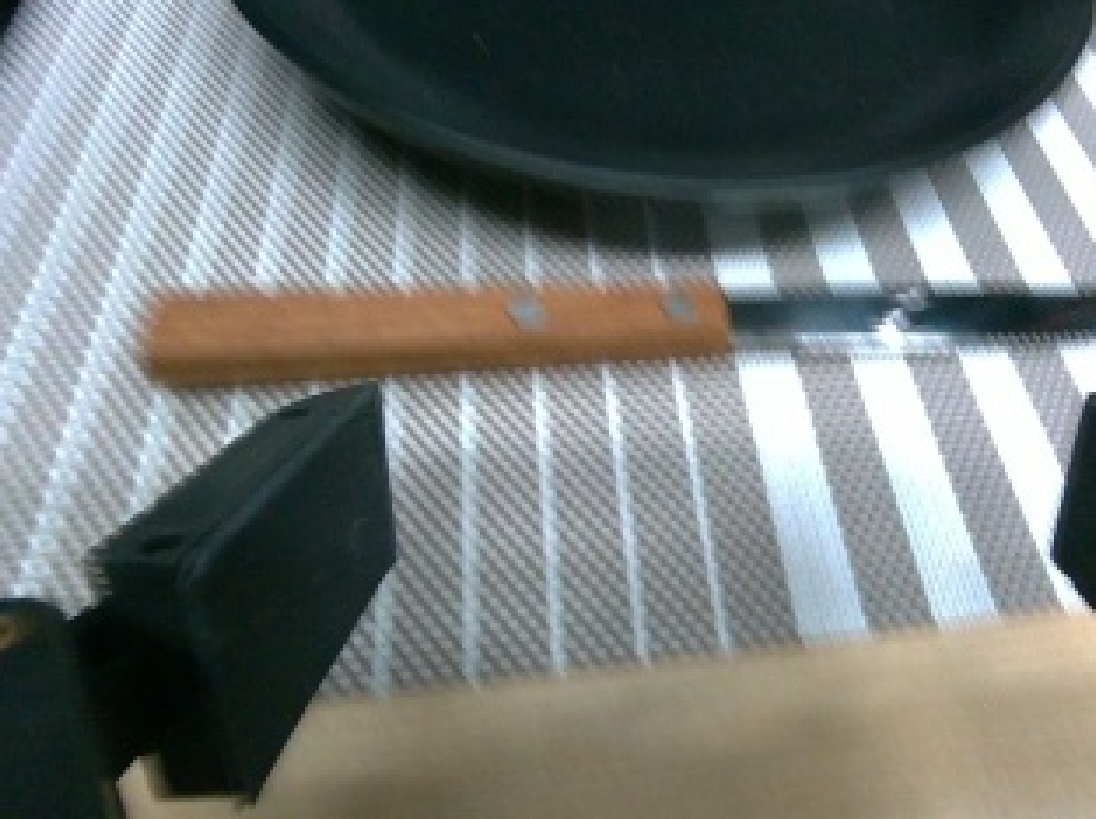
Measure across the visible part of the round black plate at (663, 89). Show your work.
Physical size ≈ 14.2 cm
Edges: (327, 89), (1052, 89)
Size in the image = 1052 - 327 = 725 px
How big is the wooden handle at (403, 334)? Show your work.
Physical size ≈ 9.5 cm
Edges: (148, 340), (725, 328)
Size in the image = √((725 - 148)² + (340 - 328)²) = 577 px
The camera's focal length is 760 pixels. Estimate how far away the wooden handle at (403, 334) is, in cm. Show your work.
Distance = focal length · physical size / size in the image = 760 · 9.5 / 577 = 12.5 cm
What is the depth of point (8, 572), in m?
0.110
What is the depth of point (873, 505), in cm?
13.1
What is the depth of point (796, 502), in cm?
12.9
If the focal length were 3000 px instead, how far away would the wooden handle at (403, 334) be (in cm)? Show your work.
Distance = focal length · physical size / size in the image = 3000 · 9.5 / 577 = 49.4 cm
